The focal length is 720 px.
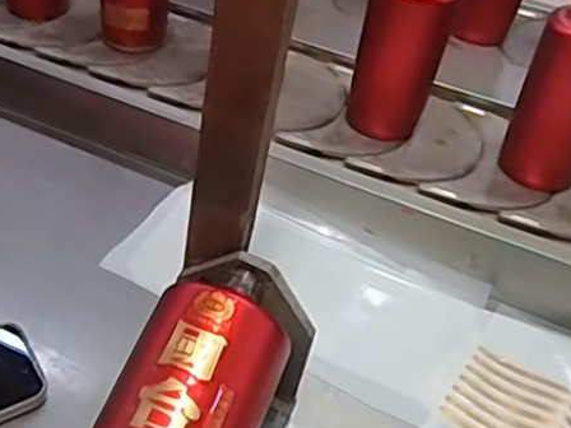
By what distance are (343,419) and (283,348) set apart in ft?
0.443

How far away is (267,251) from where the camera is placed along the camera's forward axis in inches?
28.15

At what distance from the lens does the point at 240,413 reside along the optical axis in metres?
0.407

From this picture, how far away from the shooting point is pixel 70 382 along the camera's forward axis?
51.9 cm

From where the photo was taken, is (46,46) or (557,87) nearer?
(557,87)

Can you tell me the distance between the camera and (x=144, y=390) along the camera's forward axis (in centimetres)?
38.1

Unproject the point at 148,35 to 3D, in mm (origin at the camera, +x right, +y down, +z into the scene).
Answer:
(-161, -210, 822)

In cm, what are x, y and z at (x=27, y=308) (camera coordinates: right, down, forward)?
(-20.5, 7.5, 56.1)

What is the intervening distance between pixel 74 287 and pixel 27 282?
0.039 m

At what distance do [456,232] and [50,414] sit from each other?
0.395 metres

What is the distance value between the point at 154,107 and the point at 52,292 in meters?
0.266

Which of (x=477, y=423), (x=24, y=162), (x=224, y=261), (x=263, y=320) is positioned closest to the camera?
(x=263, y=320)

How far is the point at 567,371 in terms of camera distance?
628 mm

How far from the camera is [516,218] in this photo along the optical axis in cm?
71.2

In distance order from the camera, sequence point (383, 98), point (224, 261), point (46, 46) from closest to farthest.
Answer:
point (224, 261) < point (383, 98) < point (46, 46)

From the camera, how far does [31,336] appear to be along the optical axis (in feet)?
1.757

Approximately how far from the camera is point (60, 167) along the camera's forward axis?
664 mm

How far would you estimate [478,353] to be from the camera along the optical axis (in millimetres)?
611

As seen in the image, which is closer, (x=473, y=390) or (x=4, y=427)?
(x=4, y=427)

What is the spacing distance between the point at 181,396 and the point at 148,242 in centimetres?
27.5

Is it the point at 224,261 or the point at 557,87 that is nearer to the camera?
the point at 224,261

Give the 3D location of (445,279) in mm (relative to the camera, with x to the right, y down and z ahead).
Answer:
(145, 59, 697)

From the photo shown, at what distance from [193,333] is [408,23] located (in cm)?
41.5
